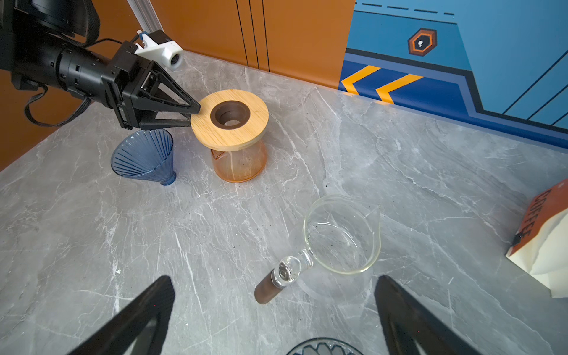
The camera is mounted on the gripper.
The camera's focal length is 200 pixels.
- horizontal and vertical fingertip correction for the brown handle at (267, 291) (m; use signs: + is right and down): (-0.009, 0.117)
